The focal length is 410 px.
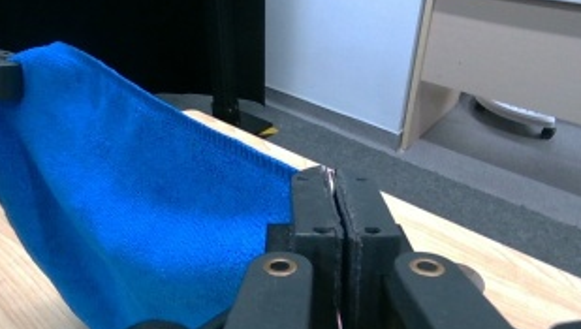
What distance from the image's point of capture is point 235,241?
17.2 centimetres

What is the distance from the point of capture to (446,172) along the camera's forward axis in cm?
157.8

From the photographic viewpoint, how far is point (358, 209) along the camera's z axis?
0.087m

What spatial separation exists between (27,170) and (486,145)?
5.847ft

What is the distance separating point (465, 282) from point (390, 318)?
0.053 ft

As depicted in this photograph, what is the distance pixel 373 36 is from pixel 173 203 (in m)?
1.525

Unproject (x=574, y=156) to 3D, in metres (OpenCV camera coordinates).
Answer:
(1.162, -0.030, 1.656)

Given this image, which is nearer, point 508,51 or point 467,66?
point 508,51

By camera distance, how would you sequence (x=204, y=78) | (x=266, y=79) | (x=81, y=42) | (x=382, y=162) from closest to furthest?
1. (x=81, y=42)
2. (x=382, y=162)
3. (x=204, y=78)
4. (x=266, y=79)

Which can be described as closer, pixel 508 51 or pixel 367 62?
pixel 508 51

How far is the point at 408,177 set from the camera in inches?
61.05

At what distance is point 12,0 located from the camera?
122.5 centimetres

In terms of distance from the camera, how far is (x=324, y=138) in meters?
1.799

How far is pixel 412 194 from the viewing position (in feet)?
4.805

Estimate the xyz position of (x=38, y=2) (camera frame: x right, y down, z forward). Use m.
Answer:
(-0.785, -0.504, 1.280)

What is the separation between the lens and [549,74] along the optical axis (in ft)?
4.155

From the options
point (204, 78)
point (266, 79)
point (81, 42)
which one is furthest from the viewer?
point (266, 79)

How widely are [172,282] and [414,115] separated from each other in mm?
1597

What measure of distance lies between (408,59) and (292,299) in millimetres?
1580

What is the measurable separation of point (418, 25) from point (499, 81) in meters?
0.337

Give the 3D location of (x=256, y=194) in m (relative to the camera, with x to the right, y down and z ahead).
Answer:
(-0.014, 0.013, 0.170)

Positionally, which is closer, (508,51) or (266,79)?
(508,51)

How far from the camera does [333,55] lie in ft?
5.711
